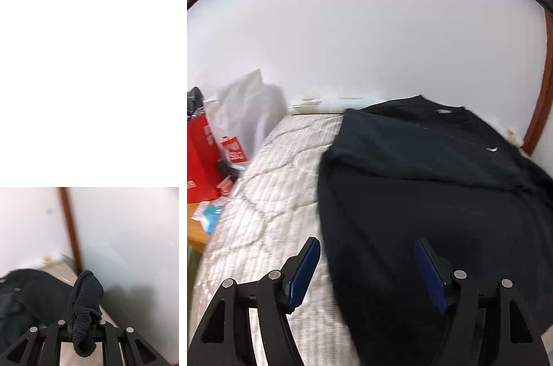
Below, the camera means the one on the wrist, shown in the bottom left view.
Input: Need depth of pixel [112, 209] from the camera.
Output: Roughly 220 millimeters.
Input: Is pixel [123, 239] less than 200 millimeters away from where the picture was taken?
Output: No.
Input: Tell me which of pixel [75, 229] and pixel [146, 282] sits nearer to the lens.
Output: Pixel [146, 282].
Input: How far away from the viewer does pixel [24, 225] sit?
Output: Roughly 389 millimeters.
